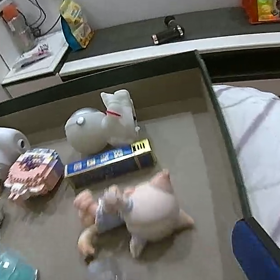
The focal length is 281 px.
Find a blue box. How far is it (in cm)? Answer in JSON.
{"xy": [109, 162], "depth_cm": 23.7}
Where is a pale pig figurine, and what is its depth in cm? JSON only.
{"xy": [141, 206], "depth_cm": 17.8}
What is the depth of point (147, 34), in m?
1.118
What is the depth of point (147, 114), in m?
0.289
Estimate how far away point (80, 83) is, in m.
0.287
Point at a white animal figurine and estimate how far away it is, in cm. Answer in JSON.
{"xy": [105, 120], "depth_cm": 24.5}
